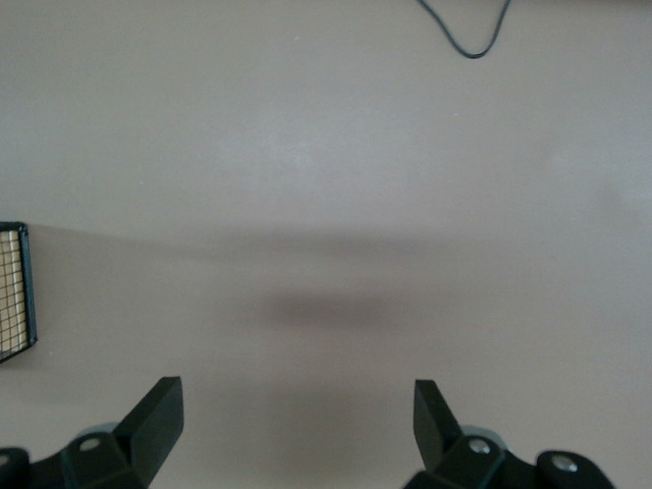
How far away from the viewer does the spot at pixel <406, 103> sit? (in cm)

about 47.6 cm

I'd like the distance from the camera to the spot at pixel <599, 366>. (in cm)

about 52.7 cm

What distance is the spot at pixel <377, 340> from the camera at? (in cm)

about 51.5 cm

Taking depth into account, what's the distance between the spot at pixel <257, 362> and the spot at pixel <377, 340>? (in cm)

about 16.0 cm

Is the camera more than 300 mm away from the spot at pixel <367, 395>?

yes

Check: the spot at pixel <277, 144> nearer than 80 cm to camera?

yes

